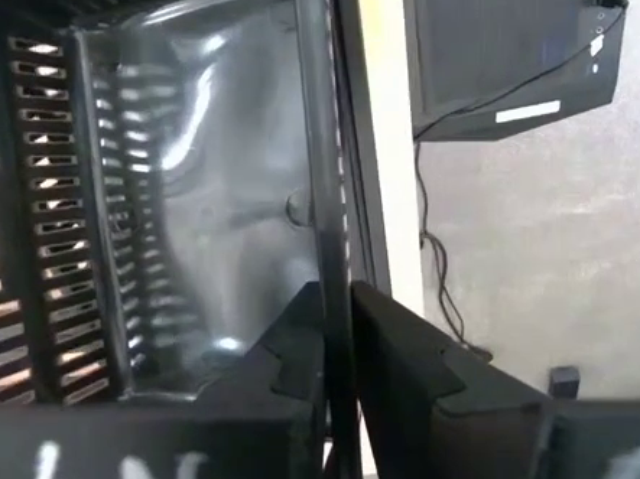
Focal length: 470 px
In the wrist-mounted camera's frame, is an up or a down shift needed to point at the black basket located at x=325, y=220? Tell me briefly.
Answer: Up, as the camera sees it.
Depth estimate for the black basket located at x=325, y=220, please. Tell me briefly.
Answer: Around 0.084 m.
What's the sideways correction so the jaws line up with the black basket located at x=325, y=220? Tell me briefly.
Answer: Just about 0.004 m to the left.
